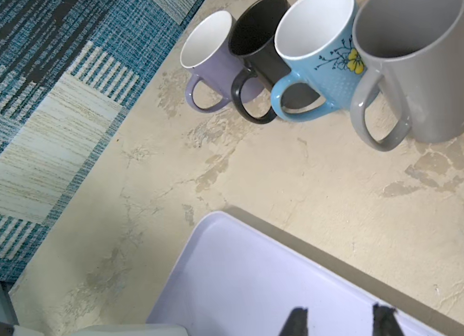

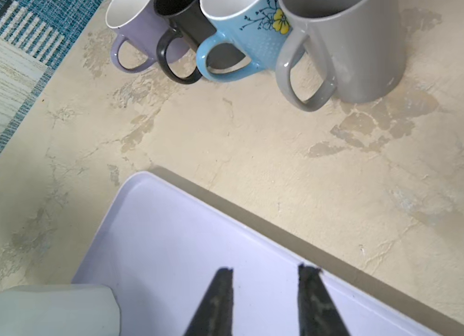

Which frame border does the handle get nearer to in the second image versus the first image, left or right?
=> Left
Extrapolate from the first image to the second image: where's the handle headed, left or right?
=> Left
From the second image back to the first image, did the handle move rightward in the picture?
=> Yes
